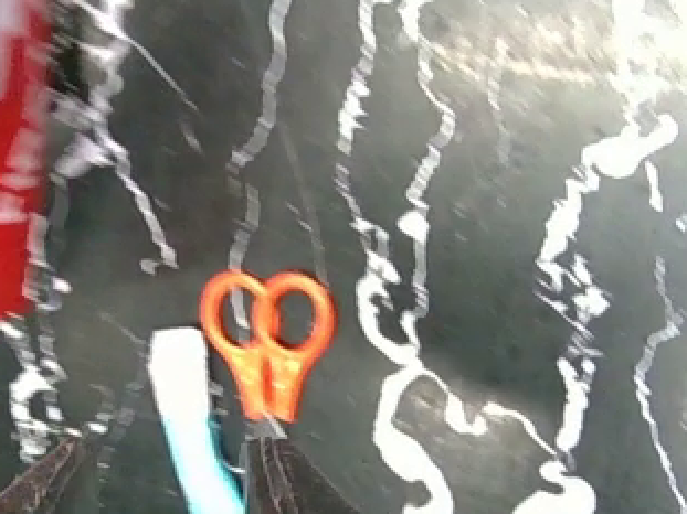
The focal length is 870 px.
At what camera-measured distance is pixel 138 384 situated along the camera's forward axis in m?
0.287

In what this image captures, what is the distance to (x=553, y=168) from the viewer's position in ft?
0.822

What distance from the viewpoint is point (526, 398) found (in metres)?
0.256

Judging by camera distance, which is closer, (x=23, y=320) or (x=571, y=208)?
(x=571, y=208)

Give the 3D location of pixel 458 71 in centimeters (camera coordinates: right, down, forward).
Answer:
(3.1, -5.1, 25.5)

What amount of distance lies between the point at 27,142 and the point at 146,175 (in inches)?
2.98

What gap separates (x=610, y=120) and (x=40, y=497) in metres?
0.189

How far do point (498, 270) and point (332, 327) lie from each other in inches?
2.01

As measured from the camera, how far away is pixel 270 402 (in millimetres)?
274

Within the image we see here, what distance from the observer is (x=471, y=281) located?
258 mm

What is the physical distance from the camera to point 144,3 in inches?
10.88

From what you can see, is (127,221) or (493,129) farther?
(127,221)

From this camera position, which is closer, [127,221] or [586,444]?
[586,444]

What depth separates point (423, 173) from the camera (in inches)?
10.19

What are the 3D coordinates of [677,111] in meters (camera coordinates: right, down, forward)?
(0.084, -0.036, 0.242)

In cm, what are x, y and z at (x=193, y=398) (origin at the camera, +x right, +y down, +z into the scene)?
(-4.9, 4.6, 27.6)

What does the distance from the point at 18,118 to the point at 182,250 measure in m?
0.093

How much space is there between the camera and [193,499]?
0.282 metres

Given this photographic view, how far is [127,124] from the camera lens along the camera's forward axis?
0.922 feet

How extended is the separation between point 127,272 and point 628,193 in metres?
0.153

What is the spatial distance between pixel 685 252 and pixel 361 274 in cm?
8.7
